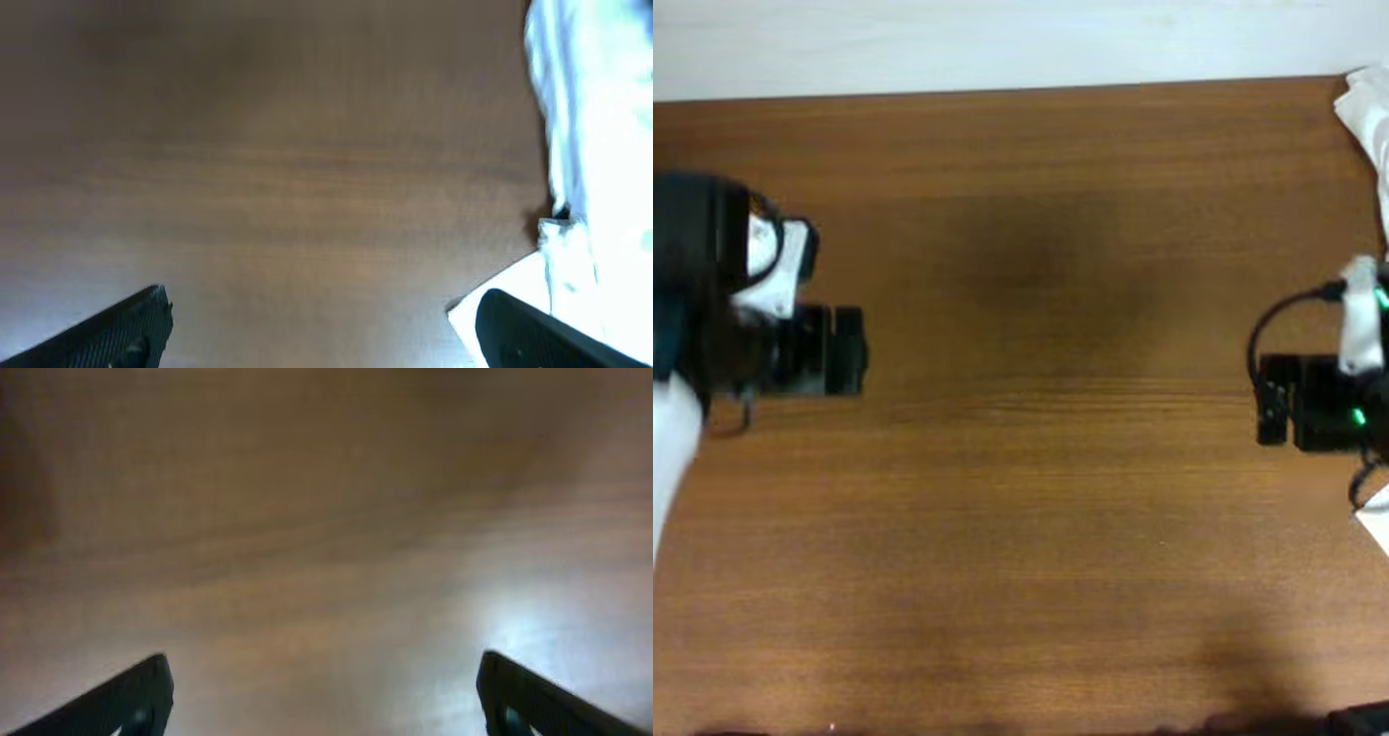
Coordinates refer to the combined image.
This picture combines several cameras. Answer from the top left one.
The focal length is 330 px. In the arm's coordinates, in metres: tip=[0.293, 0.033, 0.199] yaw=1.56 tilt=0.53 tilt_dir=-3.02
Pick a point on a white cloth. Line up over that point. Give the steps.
White cloth: at (602, 144)
Spot straight below the gripper: (342, 244)
Error right in the image ~ 0.213 m
Error up in the image ~ 0.085 m
Image right, in the arm's axes = (cos(yaw), sin(yaw)) = (cos(1.56), sin(1.56)) = (0.011, 1.000)
Image up, in the arm's axes = (-sin(yaw), cos(yaw)) = (-1.000, 0.011)
Move = error right * image right + error up * image up = 0.213 * (0.011, 1.000) + 0.085 * (-1.000, 0.011) = (-0.083, 0.214) m
Target = tip + move = (0.293, 0.033) + (-0.083, 0.214) = (0.210, 0.247) m
Distance to move = sqrt((-0.083)**2 + 0.214**2) = 0.230 m
Already lined up (within 0.02 m)? 0.230 >= 0.02, so no
